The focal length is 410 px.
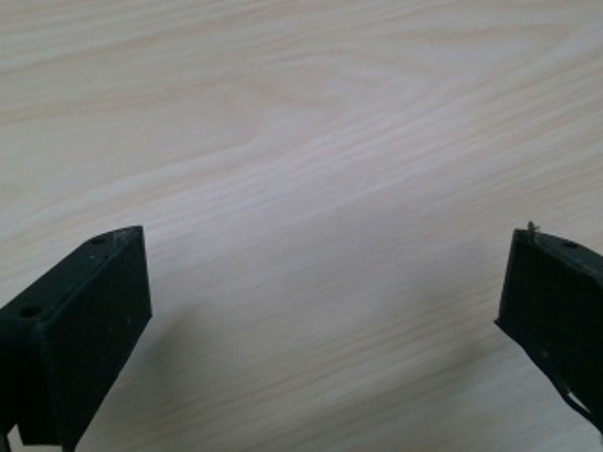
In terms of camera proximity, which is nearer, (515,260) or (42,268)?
(515,260)

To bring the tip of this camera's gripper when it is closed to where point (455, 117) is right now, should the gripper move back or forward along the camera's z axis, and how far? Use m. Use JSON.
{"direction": "forward", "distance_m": 0.026}

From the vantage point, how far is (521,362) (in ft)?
0.349

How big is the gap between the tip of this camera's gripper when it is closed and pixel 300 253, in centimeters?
0.7

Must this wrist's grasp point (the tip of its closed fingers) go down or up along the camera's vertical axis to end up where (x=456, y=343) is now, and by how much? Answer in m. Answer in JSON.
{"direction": "down", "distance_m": 0.023}

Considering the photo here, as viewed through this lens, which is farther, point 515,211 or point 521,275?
point 515,211

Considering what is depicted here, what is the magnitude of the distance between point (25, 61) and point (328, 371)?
0.503 feet

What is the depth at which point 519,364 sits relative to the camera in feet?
0.347

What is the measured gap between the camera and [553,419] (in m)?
0.100

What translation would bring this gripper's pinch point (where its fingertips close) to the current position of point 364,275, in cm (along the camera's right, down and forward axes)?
(1.2, 0.6, 0.1)

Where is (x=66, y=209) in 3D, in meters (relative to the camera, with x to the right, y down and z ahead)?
(-0.072, -0.005, 0.122)

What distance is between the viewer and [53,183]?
0.126 metres

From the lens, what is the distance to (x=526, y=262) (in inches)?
3.30

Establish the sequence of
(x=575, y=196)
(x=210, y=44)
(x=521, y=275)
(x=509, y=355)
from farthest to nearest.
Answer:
(x=210, y=44) > (x=575, y=196) > (x=509, y=355) > (x=521, y=275)

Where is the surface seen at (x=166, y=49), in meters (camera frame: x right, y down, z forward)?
(-0.051, -0.066, 0.151)

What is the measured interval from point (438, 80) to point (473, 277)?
0.241 ft

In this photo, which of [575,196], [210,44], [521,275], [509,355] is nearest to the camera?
[521,275]

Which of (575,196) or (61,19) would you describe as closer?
(575,196)

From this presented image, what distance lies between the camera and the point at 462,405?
0.332 feet

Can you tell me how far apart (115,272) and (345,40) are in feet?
0.402

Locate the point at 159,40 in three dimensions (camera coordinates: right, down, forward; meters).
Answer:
(-0.054, -0.071, 0.153)

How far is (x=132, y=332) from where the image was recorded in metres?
0.083

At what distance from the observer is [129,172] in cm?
12.8

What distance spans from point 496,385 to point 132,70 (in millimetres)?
153

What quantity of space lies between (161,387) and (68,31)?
139 mm

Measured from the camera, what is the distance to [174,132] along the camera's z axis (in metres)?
0.135
